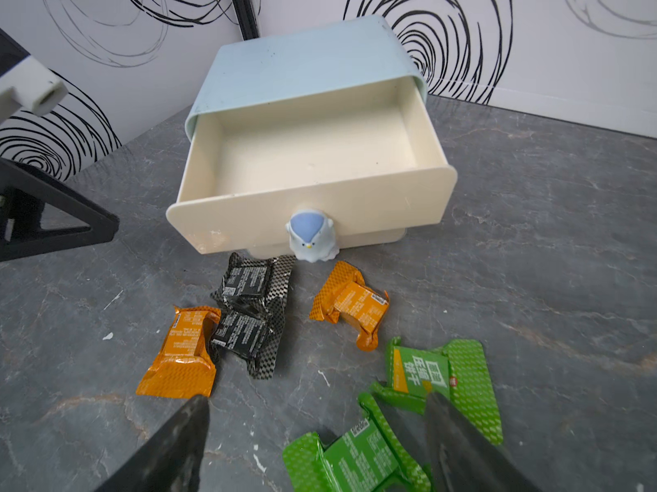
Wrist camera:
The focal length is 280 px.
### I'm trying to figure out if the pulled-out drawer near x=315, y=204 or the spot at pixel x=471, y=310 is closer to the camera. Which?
pulled-out drawer near x=315, y=204

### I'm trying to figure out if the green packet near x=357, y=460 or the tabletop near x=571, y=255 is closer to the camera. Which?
green packet

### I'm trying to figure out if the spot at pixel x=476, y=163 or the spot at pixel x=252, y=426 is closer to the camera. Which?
spot at pixel x=252, y=426

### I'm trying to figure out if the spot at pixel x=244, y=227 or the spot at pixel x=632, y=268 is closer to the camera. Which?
spot at pixel x=244, y=227

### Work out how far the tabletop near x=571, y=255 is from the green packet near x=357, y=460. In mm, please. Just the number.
266

